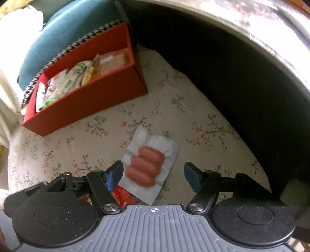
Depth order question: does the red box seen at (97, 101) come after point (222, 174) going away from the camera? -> yes
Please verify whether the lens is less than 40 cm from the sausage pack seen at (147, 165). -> yes
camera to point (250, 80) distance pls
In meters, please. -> roughly 0.101 m
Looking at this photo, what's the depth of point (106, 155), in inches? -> roughly 8.6 in
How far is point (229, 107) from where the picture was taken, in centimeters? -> roughly 16.8 cm
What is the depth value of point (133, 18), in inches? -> roughly 11.0 in
